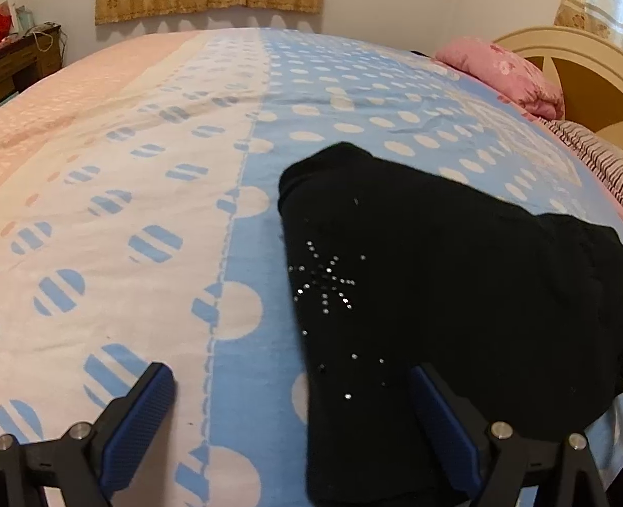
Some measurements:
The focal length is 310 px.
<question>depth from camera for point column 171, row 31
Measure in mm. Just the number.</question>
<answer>1559</answer>
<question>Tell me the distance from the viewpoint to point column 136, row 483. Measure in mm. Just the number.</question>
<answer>71</answer>
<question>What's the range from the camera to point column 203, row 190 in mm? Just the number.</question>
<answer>187</answer>
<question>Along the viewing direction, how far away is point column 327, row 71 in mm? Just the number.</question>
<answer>497</answer>
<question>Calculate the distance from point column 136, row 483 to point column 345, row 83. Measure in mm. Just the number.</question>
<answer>534</answer>
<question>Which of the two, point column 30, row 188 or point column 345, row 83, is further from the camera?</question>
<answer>point column 345, row 83</answer>
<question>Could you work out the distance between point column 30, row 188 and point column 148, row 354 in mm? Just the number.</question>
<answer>200</answer>
